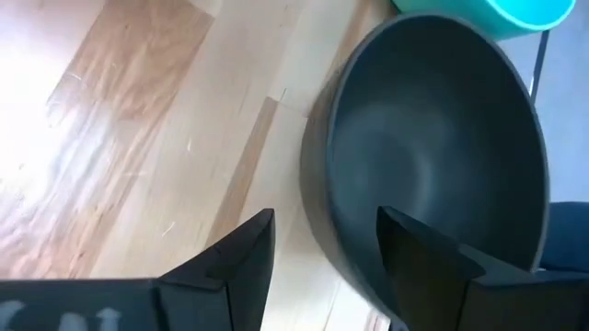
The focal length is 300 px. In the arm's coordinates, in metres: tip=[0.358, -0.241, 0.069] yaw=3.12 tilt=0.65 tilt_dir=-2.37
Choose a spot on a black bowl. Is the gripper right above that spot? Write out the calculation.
Black bowl: pixel (424, 142)
Spot straight below the gripper: (324, 220)
Gap right in the image ≈ 0.097 m
Gap up in the image ≈ 0.043 m
Image right, in the arm's axes = (cos(yaw), sin(yaw)) = (cos(3.12), sin(3.12)) = (-1.000, 0.022)
Image up, in the arm's axes = (-sin(yaw), cos(yaw)) = (-0.022, -1.000)
Move = gap right * image right + gap up * image up = 0.097 * (-1.000, 0.022) + 0.043 * (-0.022, -1.000) = (-0.098, -0.041) m
Target = tip + move = (0.358, -0.241) + (-0.098, -0.041) = (0.260, -0.282) m
Length of the move = sqrt((-0.098)^2 + (-0.041)^2) = 0.106 m
Lined up (within 0.02 m)? 0.106 >= 0.02, so no
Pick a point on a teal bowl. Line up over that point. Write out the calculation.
Teal bowl: pixel (508, 18)
Spot straight below the gripper: (324, 220)
Gap right in the image ≈ 0.108 m
Gap up in the image ≈ 0.102 m
Image right, in the arm's axes = (cos(yaw), sin(yaw)) = (cos(3.12), sin(3.12)) = (-1.000, 0.022)
Image up, in the arm's axes = (-sin(yaw), cos(yaw)) = (-0.022, -1.000)
Move = gap right * image right + gap up * image up = 0.108 * (-1.000, 0.022) + 0.102 * (-0.022, -1.000) = (-0.110, -0.100) m
Target = tip + move = (0.358, -0.241) + (-0.110, -0.100) = (0.248, -0.341) m
Length of the move = sqrt((-0.110)^2 + (-0.100)^2) = 0.149 m
Already lined up (within 0.02 m)? 0.149 >= 0.02, so no
